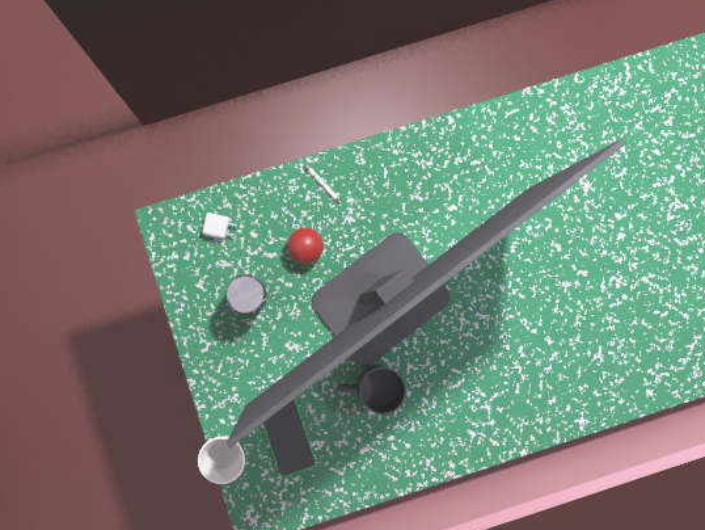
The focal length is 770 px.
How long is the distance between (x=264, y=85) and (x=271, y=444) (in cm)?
107.9

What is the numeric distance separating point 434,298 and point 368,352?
0.517ft

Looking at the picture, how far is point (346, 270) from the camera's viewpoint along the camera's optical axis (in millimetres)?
1425

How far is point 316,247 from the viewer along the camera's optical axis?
137.3cm

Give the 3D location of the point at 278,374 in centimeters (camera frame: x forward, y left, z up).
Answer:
(141.3, 13.7, -20.3)

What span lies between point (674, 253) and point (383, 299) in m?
0.66

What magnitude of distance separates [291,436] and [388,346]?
0.796ft

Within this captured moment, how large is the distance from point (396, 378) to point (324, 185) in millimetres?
383

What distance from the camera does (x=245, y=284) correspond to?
1312 millimetres

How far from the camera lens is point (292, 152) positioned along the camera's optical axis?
6.955ft

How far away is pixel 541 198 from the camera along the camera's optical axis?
969 millimetres

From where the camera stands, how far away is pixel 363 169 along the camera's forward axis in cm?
145.0

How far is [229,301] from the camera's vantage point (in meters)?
1.31

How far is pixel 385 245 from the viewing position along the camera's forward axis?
56.46 inches

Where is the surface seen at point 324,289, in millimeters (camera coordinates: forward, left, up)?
(1420, 52, -45)

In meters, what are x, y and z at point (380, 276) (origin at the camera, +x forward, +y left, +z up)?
(1.430, -0.052, -0.021)

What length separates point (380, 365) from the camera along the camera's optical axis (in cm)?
139.8
